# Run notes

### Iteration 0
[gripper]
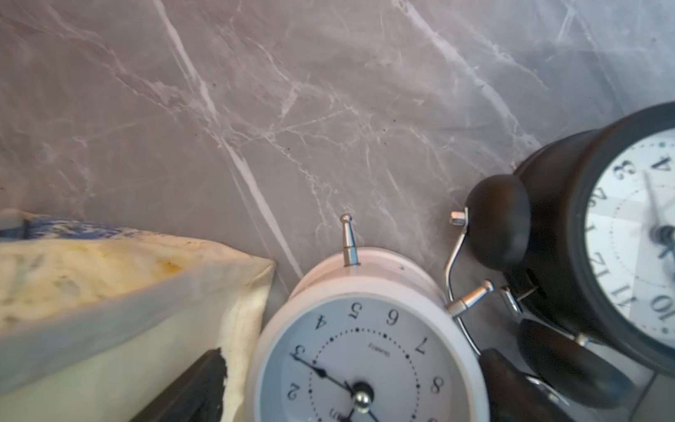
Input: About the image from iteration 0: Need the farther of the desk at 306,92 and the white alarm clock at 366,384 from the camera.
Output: The desk

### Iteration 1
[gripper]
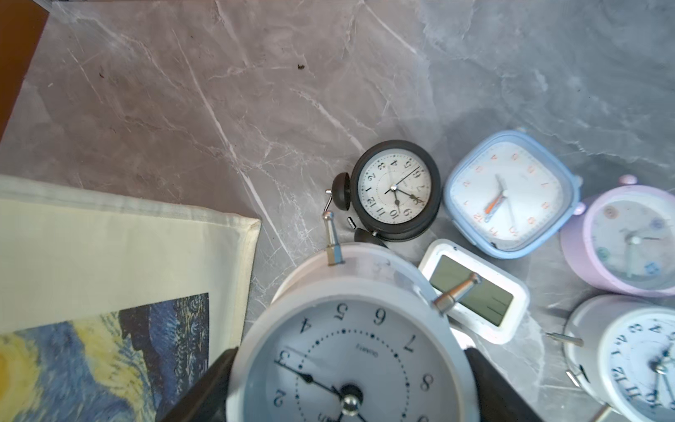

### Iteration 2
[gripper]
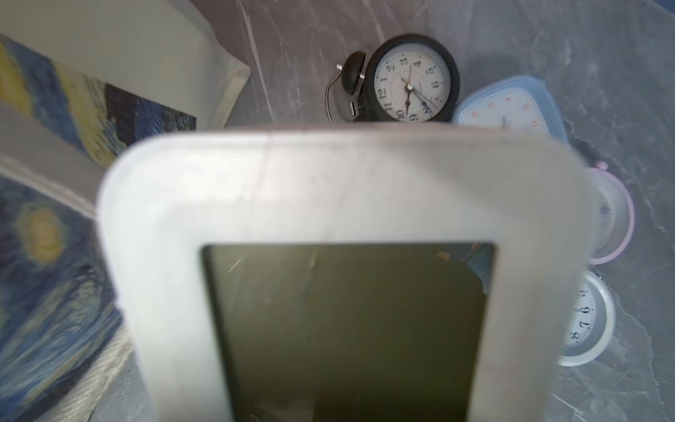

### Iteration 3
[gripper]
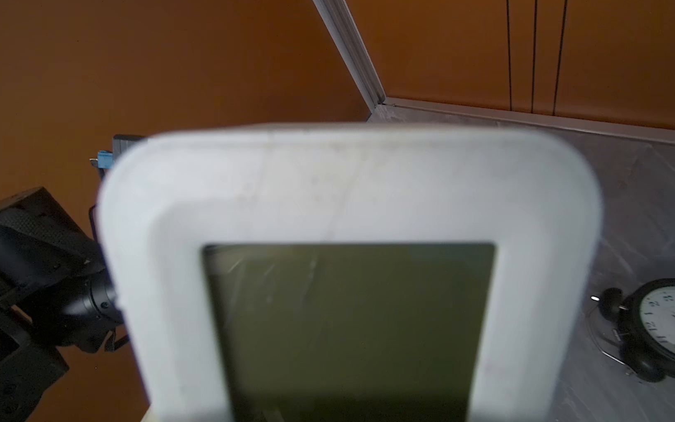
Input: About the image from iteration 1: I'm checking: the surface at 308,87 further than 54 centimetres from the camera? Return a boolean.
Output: False
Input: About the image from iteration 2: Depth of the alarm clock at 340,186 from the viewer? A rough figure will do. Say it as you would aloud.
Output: Five centimetres
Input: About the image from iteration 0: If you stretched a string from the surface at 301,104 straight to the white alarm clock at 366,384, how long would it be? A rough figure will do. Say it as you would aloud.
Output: Twelve centimetres
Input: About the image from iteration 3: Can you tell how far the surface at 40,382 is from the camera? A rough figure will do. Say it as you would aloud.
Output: Twenty-two centimetres
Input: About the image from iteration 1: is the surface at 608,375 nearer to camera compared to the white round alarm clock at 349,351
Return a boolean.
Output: False
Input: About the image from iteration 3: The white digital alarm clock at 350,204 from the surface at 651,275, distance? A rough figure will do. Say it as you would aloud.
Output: Forty-seven centimetres
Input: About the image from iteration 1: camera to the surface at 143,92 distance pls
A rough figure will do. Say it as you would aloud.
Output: Forty centimetres
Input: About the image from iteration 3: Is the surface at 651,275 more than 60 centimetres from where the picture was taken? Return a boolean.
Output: False
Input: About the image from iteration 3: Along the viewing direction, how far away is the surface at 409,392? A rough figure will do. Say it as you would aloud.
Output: Six centimetres
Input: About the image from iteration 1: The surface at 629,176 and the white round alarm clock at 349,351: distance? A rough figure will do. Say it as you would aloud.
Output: Twenty-eight centimetres
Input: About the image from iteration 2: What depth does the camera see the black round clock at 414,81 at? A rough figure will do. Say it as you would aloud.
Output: Twenty-four centimetres
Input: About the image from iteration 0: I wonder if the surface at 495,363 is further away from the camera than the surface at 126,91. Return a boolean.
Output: False
